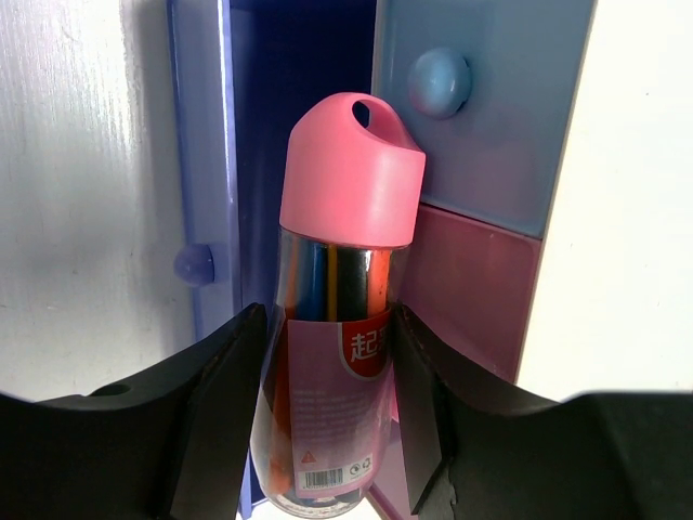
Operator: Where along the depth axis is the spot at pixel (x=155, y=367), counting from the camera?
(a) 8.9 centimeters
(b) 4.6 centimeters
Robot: a
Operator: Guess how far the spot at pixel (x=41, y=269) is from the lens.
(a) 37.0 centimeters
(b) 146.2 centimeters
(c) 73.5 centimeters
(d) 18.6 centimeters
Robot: d
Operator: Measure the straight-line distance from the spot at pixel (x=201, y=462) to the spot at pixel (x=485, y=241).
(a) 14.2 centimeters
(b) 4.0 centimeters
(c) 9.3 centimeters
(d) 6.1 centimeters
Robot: c
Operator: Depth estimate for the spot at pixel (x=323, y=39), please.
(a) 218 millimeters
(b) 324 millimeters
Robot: a
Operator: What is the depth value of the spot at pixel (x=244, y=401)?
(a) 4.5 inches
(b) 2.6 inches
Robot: a
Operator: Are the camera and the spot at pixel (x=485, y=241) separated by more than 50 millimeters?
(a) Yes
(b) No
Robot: a
